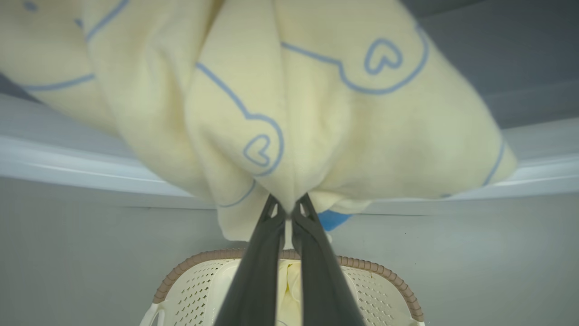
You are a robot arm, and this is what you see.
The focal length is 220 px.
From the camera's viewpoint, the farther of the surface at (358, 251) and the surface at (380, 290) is the surface at (358, 251).
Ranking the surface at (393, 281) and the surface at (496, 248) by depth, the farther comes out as the surface at (496, 248).
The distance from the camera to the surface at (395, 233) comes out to 0.41 m.
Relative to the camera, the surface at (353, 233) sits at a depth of 0.40 m.
